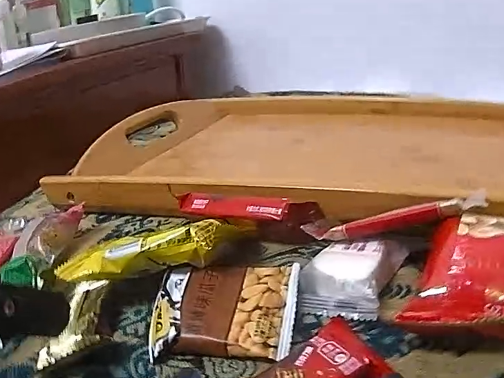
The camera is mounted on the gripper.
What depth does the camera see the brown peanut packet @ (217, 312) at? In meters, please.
0.215 meters
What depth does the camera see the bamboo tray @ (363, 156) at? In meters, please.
0.382 meters
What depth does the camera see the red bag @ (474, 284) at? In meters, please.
0.190 meters
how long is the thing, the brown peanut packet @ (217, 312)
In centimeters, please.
6.4 centimeters
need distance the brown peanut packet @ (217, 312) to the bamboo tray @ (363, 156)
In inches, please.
8.3 inches
